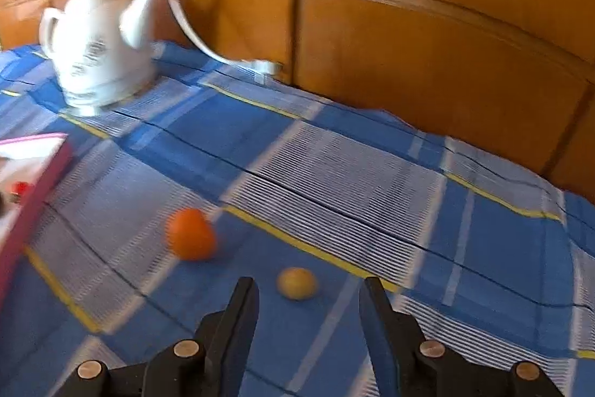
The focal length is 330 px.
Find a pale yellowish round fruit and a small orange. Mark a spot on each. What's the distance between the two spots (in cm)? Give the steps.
Pale yellowish round fruit: at (298, 284), depth ~ 22.8 cm
Small orange: at (191, 238), depth ~ 23.0 cm
Difference in the image plane ~ 8.5 cm
Depth difference = 23.0 - 22.8 = 0.2 cm
Straight-line distance = sqrt(difference in the image plane**2 + depth difference**2) = sqrt(8.5**2 + 0.2**2) = 8.5 cm
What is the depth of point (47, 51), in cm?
37.2
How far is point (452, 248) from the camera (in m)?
0.274
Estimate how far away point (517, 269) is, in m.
0.259
